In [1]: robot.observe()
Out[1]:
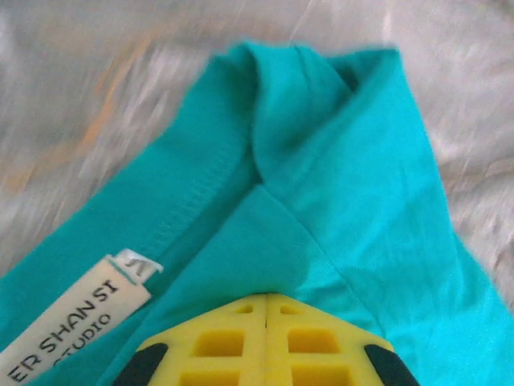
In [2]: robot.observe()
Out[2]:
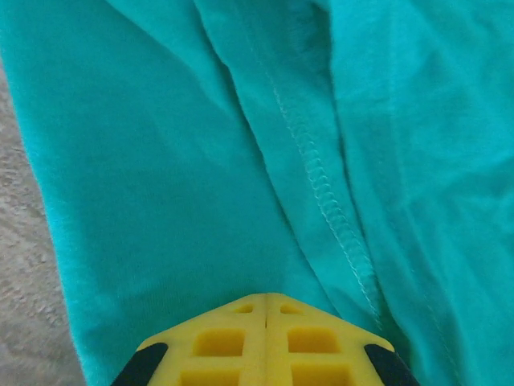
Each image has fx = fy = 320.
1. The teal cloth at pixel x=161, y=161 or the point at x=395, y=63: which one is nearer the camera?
The teal cloth at pixel x=161, y=161.
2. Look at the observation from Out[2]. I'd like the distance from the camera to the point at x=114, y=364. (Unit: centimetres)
8.1 cm.
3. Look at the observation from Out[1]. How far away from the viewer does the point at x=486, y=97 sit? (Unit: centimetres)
13.9 cm.
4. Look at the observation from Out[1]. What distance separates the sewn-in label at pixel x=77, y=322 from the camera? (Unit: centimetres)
7.9 cm.
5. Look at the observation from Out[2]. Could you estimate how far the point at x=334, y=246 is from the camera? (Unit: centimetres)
10.2 cm.
